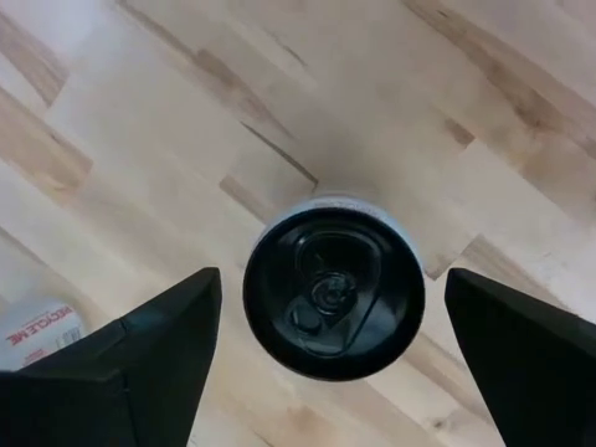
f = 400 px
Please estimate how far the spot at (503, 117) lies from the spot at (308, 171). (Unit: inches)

around 5.0 inches

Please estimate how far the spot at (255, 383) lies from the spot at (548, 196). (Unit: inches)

around 9.5 inches

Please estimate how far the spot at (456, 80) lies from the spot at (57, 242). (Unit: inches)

around 11.9 inches

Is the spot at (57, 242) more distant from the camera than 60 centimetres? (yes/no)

no

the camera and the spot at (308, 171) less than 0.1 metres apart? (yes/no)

no

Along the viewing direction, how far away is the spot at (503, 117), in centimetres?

around 24.9 centimetres

